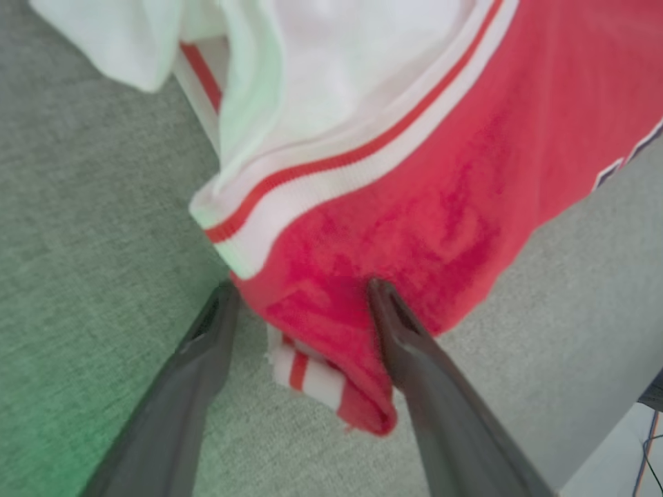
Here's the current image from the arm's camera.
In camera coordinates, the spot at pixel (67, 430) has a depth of 9 cm.
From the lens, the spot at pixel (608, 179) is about 19 cm away.
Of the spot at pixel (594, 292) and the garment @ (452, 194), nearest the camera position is the garment @ (452, 194).
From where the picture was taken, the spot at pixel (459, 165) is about 12 cm away.
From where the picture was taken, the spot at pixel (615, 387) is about 23 cm away.
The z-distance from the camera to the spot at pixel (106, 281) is 9 cm.
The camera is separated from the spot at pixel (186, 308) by 10 cm.
